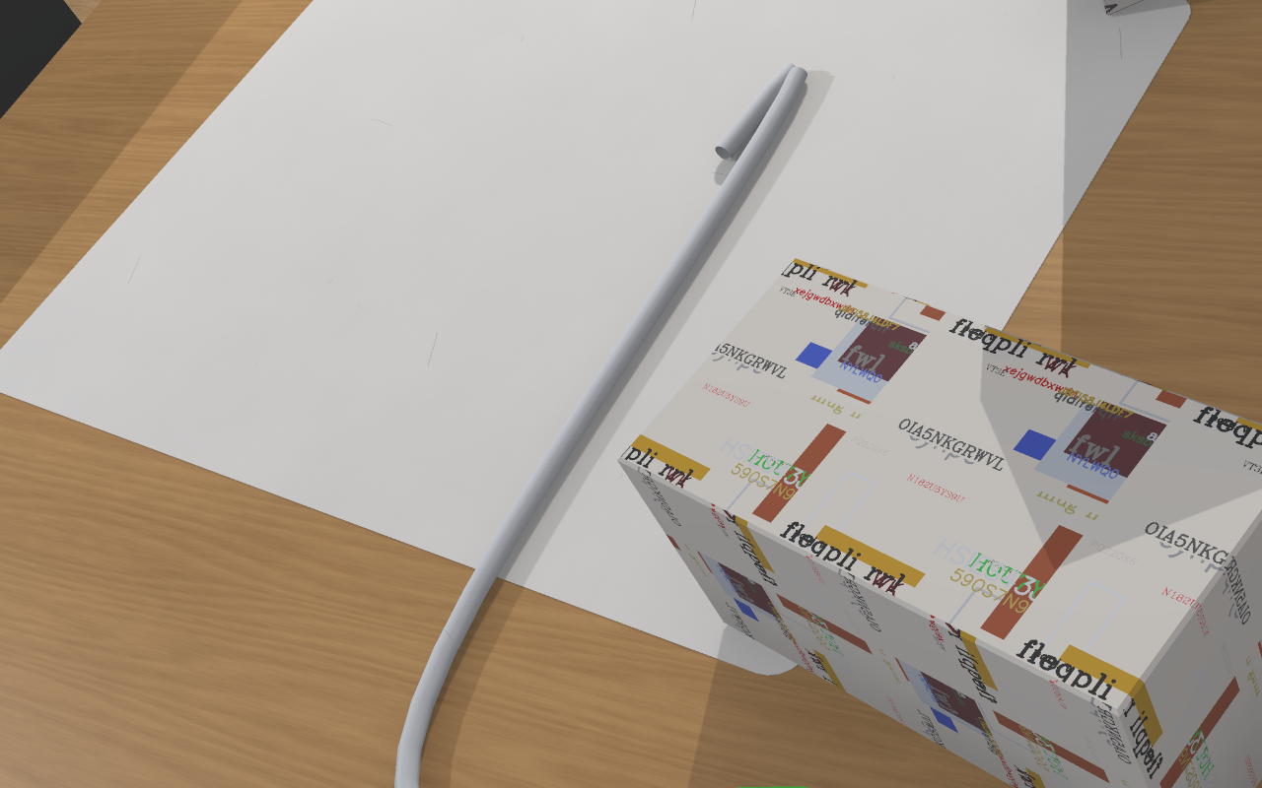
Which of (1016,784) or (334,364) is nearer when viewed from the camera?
(1016,784)

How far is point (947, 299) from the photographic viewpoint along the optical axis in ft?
1.583

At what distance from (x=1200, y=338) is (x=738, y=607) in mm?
133

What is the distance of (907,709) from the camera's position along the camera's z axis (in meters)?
0.391

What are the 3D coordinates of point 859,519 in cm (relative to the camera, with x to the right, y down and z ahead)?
(4.6, 2.5, 35.7)

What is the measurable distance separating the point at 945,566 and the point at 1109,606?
3.3 cm

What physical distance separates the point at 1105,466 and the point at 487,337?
251 mm

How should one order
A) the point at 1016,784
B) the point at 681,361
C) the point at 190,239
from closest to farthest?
the point at 1016,784
the point at 681,361
the point at 190,239

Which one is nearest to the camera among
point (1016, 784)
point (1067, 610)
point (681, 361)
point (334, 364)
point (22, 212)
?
point (1067, 610)

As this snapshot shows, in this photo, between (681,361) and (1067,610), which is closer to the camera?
(1067,610)

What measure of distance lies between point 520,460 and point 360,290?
115 millimetres

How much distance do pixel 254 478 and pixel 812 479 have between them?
23.9 cm

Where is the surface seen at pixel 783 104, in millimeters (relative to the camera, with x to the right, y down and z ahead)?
(48, -91, 557)

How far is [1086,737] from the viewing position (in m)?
0.327

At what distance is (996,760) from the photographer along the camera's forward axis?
0.375m

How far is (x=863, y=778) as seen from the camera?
1.308 ft

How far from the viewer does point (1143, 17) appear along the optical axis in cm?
52.4

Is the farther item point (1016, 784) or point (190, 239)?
point (190, 239)

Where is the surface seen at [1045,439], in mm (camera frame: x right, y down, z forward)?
(82, 9, 351)

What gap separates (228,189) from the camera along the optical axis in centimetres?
66.7

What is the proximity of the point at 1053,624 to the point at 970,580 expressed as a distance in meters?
0.020

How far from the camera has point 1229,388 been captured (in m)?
0.427

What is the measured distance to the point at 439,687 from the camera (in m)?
0.462
